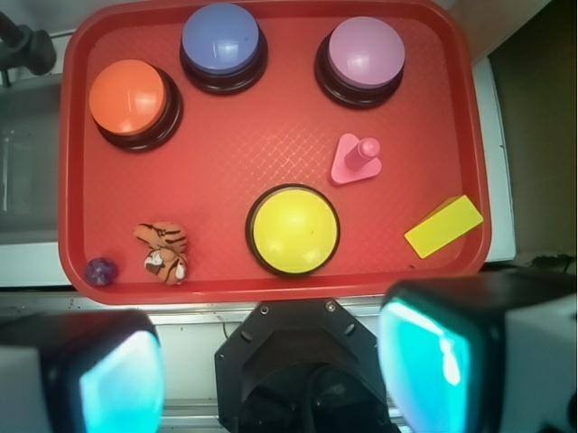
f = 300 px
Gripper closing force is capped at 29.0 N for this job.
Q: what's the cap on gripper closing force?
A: 29.0 N
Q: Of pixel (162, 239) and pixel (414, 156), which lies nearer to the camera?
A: That would be pixel (162, 239).
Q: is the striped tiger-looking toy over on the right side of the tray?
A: No, the striped tiger-looking toy is on the left side, near the bottom.
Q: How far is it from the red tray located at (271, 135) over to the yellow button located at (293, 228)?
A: Estimated: 0.099 metres.
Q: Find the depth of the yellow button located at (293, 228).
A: The depth is 0.247 metres.
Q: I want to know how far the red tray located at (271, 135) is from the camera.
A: 0.286 metres from the camera.
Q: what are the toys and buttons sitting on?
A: They're on a red plastic tray with a textured surface.
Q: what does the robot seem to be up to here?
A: It looks set up to press buttons or pick up small toys, though nothing is being gripped yet.
